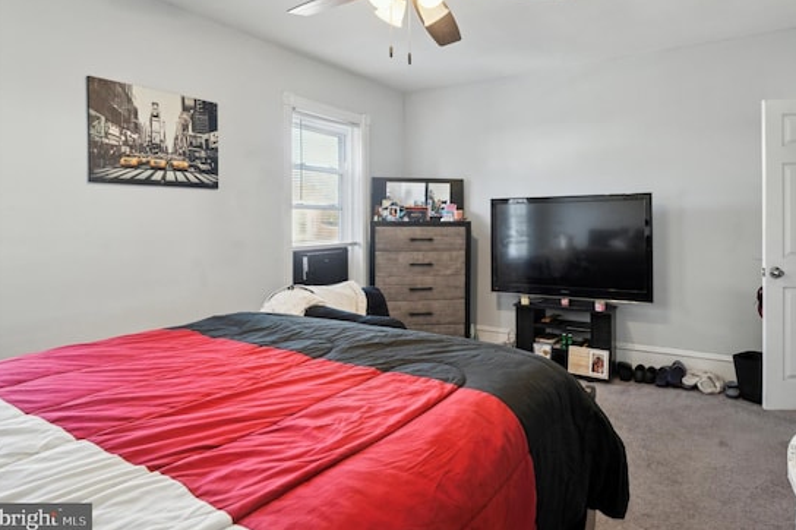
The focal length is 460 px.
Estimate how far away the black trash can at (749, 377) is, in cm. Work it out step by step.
Edges: (749, 350), (749, 402)
Real size ≈ 35.6 cm
Apparent size = 402 - 350 = 52 px
Distance from the camera = focal length × real size / apparent size = 460 × 35.6 / 52 = 314.9 cm
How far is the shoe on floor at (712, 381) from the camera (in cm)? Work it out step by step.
Edges: (696, 383), (725, 383)
Real size ≈ 21.9 cm
Apparent size = 725 - 696 = 29 px
Distance from the camera = focal length × real size / apparent size = 460 × 21.9 / 29 = 347.4 cm
